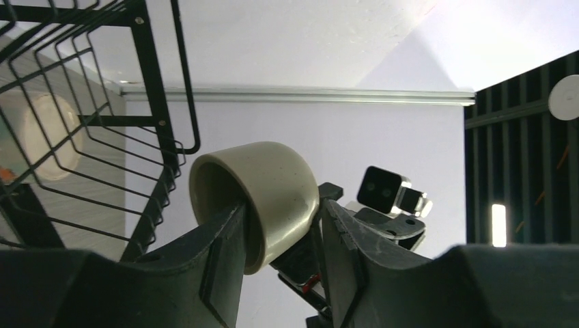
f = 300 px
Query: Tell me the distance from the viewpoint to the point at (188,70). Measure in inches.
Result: That's 10.5 in.
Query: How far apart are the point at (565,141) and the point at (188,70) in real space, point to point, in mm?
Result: Looks like 2450 mm.
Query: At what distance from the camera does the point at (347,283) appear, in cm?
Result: I'd estimate 7.6 cm.
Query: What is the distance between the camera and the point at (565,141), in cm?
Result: 186.3 cm, roughly.
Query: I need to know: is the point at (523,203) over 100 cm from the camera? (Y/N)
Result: Y
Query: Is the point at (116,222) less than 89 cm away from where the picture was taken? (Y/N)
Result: Y
